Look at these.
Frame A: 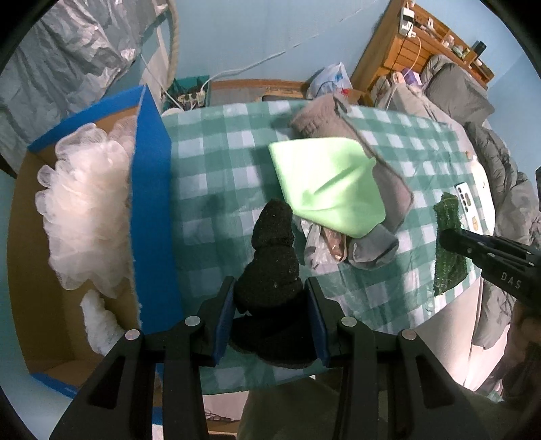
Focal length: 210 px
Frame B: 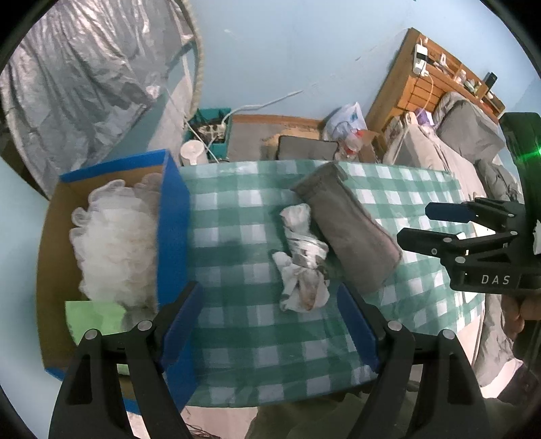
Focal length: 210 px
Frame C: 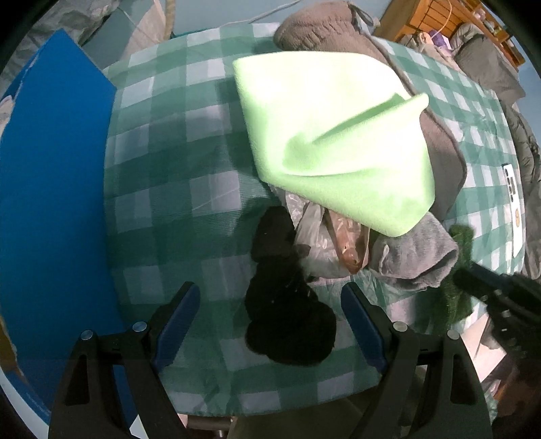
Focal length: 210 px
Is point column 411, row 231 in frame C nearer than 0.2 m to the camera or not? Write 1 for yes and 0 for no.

1

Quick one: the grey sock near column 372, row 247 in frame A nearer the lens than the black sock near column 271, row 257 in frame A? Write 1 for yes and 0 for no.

0

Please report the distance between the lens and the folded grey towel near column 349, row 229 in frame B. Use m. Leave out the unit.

0.273

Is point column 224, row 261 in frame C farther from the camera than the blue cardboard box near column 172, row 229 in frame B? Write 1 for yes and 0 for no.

0

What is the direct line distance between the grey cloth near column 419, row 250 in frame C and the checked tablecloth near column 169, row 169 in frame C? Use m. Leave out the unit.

0.173

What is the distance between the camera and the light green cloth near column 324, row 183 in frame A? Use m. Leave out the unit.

0.213

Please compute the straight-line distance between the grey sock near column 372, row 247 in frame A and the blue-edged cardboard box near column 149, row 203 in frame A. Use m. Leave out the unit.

0.221

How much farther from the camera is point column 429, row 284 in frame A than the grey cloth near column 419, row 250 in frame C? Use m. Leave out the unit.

0.157

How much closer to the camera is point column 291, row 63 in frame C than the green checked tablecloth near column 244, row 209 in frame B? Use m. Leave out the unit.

0.225

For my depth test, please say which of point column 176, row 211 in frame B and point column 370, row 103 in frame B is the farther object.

point column 370, row 103 in frame B

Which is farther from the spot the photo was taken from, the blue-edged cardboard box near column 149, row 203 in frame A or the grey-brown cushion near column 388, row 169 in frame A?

grey-brown cushion

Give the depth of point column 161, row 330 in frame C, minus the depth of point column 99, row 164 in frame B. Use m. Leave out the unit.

-0.138

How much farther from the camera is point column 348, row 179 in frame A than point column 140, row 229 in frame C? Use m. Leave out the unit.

0.075

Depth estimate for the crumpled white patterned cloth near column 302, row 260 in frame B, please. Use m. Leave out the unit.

0.260

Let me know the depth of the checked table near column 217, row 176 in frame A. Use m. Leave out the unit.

0.248

